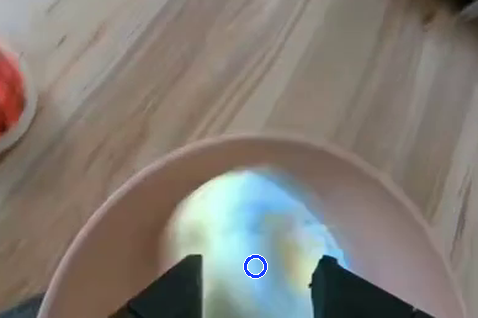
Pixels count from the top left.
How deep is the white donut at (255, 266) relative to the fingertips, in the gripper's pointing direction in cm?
2.1 cm
